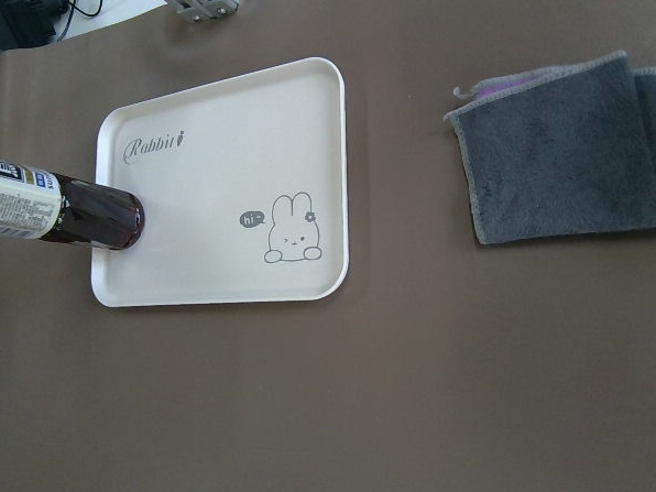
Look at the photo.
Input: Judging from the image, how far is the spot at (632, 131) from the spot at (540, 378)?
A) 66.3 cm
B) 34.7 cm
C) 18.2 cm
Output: C
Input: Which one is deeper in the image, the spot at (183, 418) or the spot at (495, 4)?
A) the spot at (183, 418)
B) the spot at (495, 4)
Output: A
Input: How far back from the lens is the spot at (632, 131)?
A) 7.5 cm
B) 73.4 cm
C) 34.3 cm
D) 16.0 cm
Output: C
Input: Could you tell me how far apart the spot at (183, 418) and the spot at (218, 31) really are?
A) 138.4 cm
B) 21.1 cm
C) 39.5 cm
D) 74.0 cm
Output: C
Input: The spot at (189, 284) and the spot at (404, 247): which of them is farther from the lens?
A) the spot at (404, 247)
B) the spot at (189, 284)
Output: B
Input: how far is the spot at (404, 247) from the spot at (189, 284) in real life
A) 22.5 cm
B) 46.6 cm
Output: A
